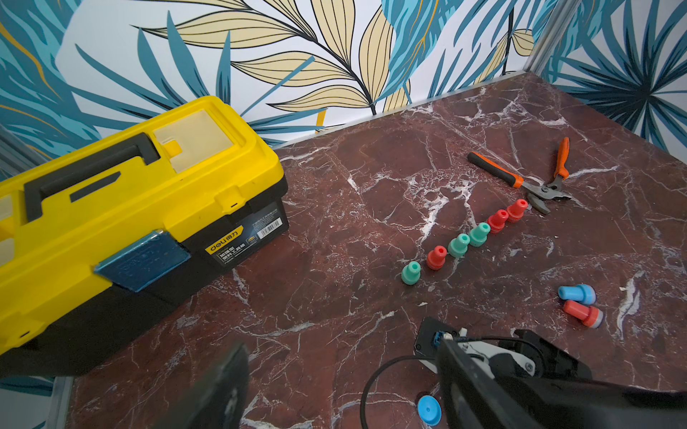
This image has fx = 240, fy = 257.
Quick one: depth of pixel x=156, y=168, in cm? Round it. Write numbers in words.
Answer: Twenty-seven centimetres
Pixel x=497, y=74 — depth, in cm? Round it. Write numbers in words.
Answer: Seventy-two centimetres
Depth estimate for pixel x=354, y=191, please. (in cm) Round it. Write numbers in words.
Answer: Forty-eight centimetres
Distance from camera to pixel x=404, y=114: does it exceed 25 centimetres? Write 1 for yes and 0 for no.
Answer: 1
